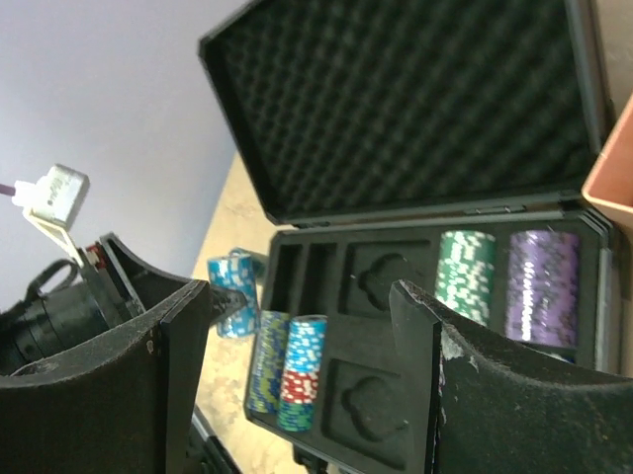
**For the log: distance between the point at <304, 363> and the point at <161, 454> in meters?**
0.306

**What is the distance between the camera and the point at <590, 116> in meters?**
0.244

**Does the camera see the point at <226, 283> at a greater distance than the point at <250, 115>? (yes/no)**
No

